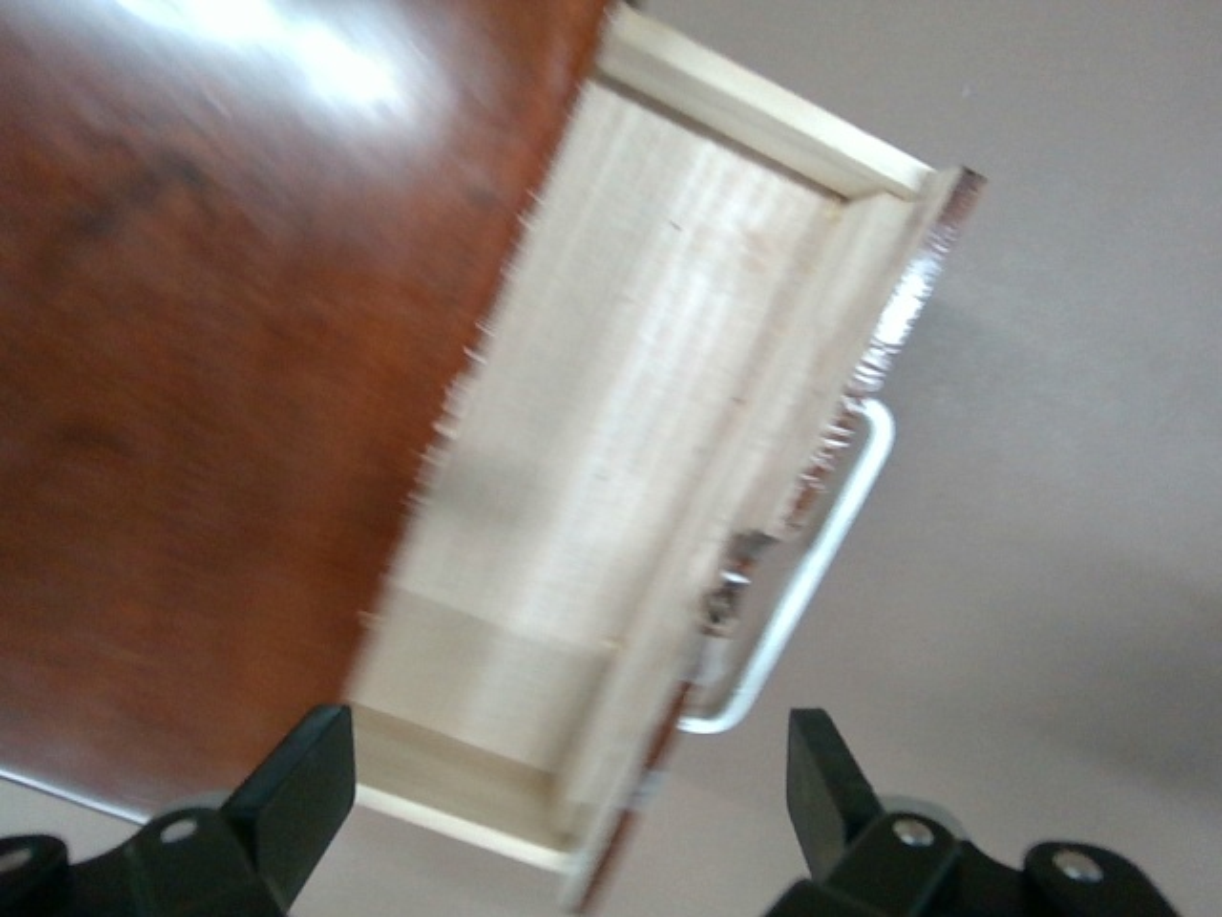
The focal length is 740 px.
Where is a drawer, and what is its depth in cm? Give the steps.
Location: (728, 262)
Endpoints: (445, 832), (797, 98)
Size in the image = sqrt((797 - 445)**2 + (832 - 98)**2) = 814 px
Actual size ~ 31.7 cm
Distance = focal length * actual size / size in the image = 740 * 31.7 / 814 = 28.8 cm
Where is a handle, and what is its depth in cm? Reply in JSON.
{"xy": [791, 612], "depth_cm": 31.8}
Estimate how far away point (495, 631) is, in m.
0.347
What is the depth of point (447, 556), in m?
0.338
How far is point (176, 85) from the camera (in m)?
0.211
